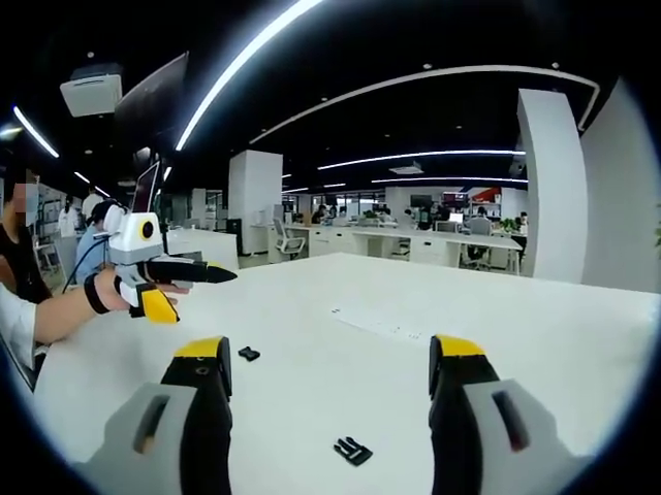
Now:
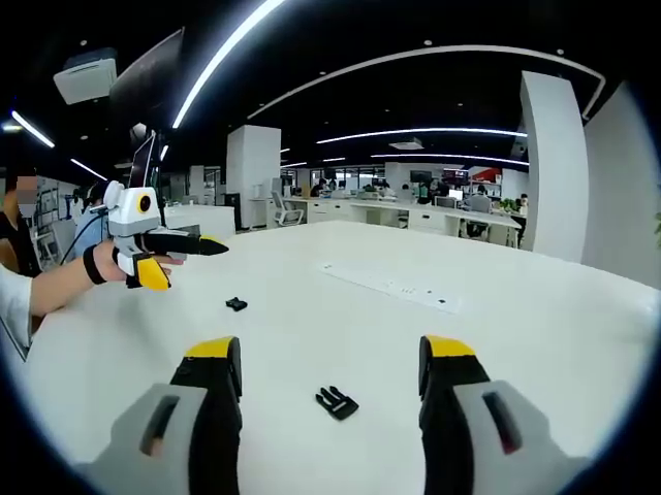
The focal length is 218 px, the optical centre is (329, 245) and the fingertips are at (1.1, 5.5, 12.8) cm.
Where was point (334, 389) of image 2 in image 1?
[350, 439]
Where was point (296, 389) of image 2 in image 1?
[314, 439]
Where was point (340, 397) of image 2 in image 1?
[356, 446]
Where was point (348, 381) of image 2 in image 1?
[362, 430]
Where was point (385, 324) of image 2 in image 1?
[394, 372]
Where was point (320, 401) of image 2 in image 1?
[338, 450]
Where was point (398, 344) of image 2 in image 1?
[406, 393]
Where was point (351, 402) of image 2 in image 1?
[366, 450]
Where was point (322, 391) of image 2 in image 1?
[340, 442]
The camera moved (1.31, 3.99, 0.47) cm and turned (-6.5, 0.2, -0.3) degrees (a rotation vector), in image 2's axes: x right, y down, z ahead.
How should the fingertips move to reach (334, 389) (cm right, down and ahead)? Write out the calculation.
In image 1: (350, 439)
Lens distortion: too large to triangulate
Depth by eye ≈ 15.0 cm
Right of the camera ≈ 0.4 cm
Down from the camera ≈ 11.7 cm
From the fingertips = (right, down, depth) − fingertips = (0.4, 11.7, 15.0) − (1.1, 5.5, 12.8) = (-0.7, 6.2, 2.2) cm
Between the fingers? no
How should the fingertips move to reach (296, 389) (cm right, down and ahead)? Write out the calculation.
In image 1: (314, 439)
Lens distortion: large, but it mostly cancels out here
With the camera's turn undone = (314, 439) rotated by (6.5, -0.2, 0.3) degrees = (314, 399)
Shift in x = 314 − 296 = 18 px
Pixels from centre = 314 − 329 = -15 px
Depth = (focal length × move right − pixels from centre × move ahead) / shift = (218 × 1.31 − (-15) × 0.47) / 18 = (285.58 − (-7.05)) / 18 = 292.63 / 18 = 16.3 cm
Right of the camera ≈ -2.9 cm
Down from the camera ≈ 12.9 cm
From the fingertips = (right, down, depth) − fingertips = (-2.9, 12.9, 16.3) − (1.1, 5.5, 12.8) = (-4.0, 7.4, 3.5) cm
Between the fingers? no
